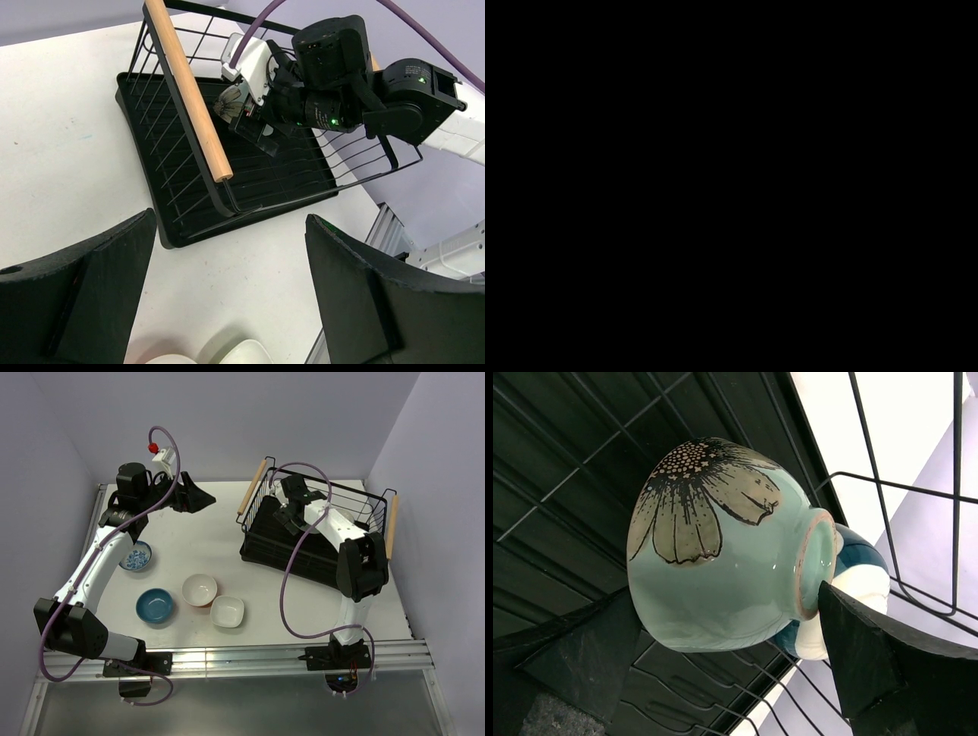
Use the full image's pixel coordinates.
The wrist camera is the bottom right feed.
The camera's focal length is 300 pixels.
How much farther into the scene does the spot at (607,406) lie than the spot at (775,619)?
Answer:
about 1.5 inches
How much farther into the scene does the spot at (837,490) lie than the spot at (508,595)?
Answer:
about 5.2 inches
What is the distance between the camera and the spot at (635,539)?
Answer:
about 4.5 inches
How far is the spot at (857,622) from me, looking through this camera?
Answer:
about 3.8 inches
